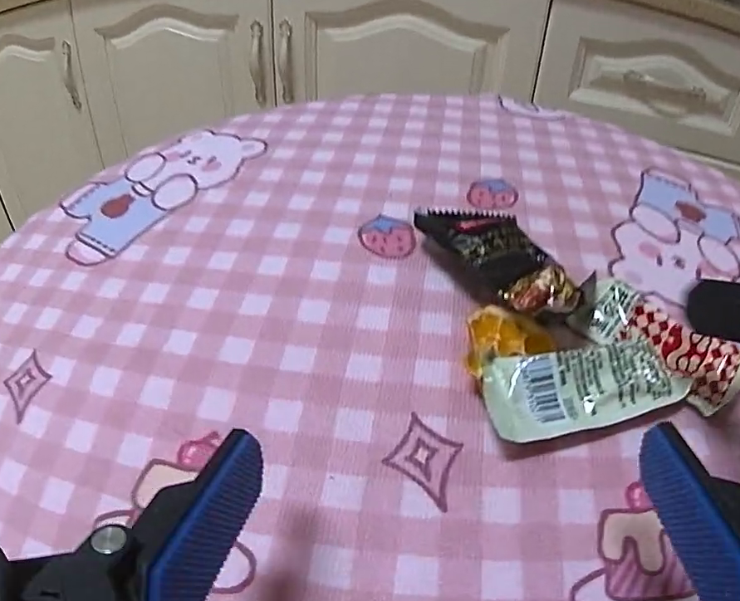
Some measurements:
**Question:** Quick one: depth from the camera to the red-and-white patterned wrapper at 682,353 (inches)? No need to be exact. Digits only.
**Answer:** 7

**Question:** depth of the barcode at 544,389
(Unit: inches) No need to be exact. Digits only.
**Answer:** 6

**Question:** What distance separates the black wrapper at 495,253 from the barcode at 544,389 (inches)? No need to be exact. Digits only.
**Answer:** 3

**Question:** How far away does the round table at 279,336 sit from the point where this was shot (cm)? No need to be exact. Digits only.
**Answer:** 19

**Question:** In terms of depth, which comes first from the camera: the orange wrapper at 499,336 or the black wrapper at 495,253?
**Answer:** orange wrapper

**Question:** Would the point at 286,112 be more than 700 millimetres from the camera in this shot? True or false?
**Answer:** False.

